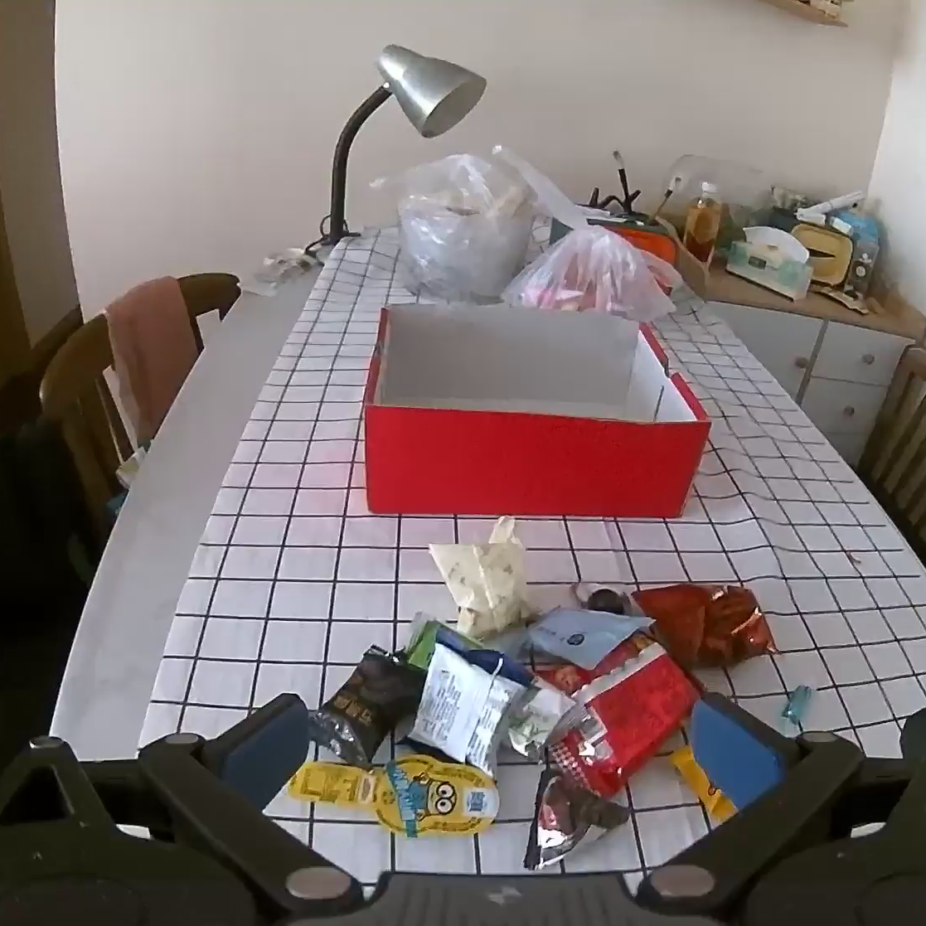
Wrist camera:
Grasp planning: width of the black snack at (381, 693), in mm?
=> I'd estimate 39 millimeters.
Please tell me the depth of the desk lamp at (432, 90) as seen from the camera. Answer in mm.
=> Around 736 millimeters.
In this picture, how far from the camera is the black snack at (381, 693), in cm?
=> The black snack at (381, 693) sits about 35.7 centimeters away.
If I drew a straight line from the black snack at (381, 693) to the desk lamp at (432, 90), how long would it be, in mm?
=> The distance is about 861 millimeters.
